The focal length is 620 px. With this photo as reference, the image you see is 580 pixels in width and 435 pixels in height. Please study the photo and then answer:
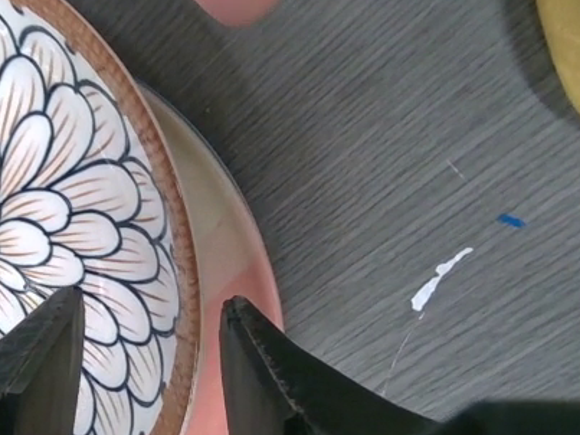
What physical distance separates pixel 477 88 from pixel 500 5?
0.024 meters

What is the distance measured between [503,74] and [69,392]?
0.152m

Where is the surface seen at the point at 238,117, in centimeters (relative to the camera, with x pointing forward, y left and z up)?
(21.3, 1.8, 3.4)

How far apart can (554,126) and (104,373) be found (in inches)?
6.20

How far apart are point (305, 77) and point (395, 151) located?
0.121ft

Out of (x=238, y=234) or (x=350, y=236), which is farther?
(x=350, y=236)

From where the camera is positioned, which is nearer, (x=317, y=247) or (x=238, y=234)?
(x=238, y=234)

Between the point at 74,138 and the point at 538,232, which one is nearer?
the point at 74,138

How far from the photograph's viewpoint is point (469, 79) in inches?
7.85

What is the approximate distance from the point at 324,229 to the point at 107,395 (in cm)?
9.2

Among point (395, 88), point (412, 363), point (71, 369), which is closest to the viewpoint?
point (71, 369)

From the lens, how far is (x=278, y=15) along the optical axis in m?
0.203

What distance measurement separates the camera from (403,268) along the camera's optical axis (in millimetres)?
216

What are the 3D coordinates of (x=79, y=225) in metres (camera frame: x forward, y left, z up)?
(0.194, 0.068, -0.002)

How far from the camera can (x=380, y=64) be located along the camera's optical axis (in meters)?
0.202

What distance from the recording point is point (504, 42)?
0.642 ft

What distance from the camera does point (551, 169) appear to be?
202 mm

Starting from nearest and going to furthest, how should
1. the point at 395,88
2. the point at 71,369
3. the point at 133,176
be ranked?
the point at 71,369
the point at 133,176
the point at 395,88

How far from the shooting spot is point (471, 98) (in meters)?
0.200

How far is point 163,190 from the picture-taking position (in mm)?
156

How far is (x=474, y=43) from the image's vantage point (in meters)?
0.197

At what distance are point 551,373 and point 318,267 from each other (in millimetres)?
80

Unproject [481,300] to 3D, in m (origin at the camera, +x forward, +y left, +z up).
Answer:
(0.215, -0.060, -0.027)
